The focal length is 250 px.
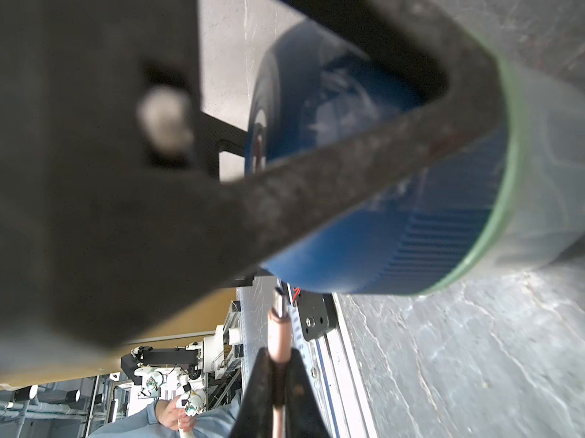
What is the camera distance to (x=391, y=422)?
177mm

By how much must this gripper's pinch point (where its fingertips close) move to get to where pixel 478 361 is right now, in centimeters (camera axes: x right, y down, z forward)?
(9.5, 1.5, 3.0)

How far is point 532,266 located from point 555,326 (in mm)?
26

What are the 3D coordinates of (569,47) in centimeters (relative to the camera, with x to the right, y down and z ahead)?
(10.5, -6.1, 9.8)

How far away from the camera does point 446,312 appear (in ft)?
0.462

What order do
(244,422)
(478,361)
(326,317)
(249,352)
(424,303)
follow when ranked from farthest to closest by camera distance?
1. (249,352)
2. (326,317)
3. (424,303)
4. (478,361)
5. (244,422)

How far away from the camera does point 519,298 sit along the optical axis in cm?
11.0

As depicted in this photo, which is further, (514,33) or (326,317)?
(326,317)

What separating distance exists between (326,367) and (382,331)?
0.104 m

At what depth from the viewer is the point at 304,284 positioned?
0.076 m

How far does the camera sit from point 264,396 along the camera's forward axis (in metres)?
0.065

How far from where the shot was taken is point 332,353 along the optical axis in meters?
0.251

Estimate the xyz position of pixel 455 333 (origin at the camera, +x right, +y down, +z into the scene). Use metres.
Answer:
(0.088, 0.058, 0.136)

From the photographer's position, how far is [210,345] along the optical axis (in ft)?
2.759

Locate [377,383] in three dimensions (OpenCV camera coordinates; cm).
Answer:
(6.5, 11.8, 19.1)

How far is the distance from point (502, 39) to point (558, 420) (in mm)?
151

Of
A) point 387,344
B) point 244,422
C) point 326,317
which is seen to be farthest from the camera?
point 326,317

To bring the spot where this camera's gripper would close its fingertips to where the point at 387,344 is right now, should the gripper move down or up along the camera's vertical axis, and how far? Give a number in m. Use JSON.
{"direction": "down", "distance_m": 0.035}

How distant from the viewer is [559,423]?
98 millimetres

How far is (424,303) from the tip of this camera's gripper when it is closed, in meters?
0.103

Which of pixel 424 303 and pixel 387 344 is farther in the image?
pixel 387 344

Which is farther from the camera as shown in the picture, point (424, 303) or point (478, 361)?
point (424, 303)

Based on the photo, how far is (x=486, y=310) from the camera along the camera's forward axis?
12.2 cm

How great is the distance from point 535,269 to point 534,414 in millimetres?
56

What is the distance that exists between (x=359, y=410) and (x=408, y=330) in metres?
0.097

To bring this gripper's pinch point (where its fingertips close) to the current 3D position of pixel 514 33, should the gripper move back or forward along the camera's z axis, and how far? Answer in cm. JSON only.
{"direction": "forward", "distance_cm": 1.9}

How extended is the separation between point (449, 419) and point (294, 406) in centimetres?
12.7
